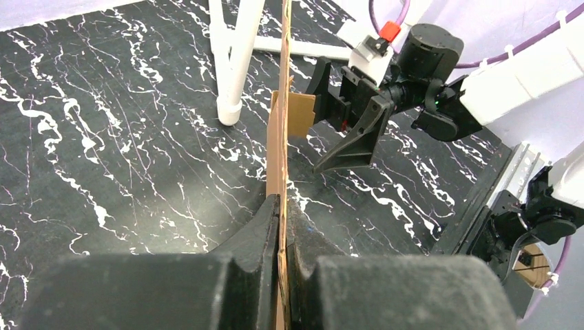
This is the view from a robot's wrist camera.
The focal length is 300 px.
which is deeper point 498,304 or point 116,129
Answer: point 116,129
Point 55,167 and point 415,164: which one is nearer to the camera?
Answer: point 55,167
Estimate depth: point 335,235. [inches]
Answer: 17.3 inches
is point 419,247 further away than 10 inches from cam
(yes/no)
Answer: yes
